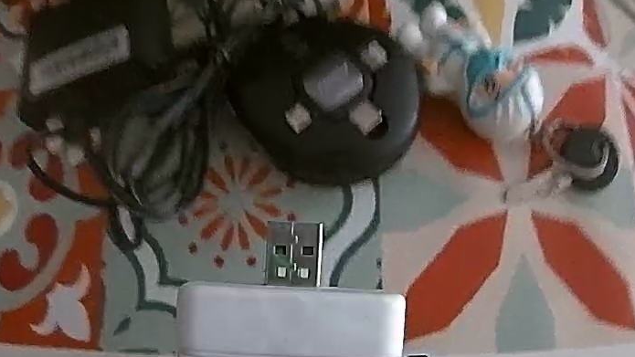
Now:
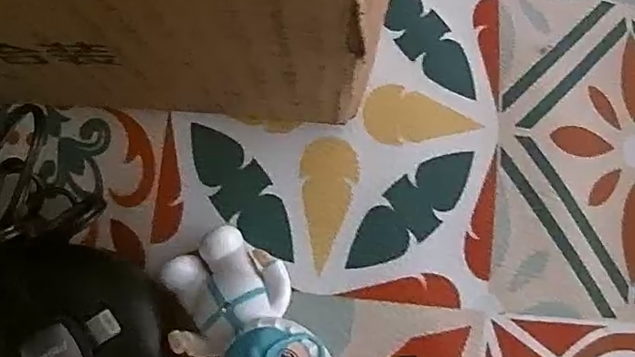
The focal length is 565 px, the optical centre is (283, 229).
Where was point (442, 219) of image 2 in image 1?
[566, 12]
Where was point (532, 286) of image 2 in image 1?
[634, 53]
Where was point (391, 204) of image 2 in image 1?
[531, 4]
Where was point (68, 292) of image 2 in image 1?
[340, 35]
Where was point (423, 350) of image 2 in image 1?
[579, 92]
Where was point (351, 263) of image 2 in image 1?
[516, 39]
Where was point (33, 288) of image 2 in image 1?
[306, 41]
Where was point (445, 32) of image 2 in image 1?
out of view
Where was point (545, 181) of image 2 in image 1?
out of view
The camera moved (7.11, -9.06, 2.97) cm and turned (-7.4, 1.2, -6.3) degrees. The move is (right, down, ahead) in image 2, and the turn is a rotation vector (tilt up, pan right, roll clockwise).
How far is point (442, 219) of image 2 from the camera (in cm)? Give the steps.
Same point in image 1: (566, 12)
Lens distortion: too large to triangulate
Depth ≈ 14.4 cm
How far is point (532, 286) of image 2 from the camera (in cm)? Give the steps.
Same point in image 1: (634, 53)
Lens distortion: too large to triangulate
Depth ≈ 14.1 cm
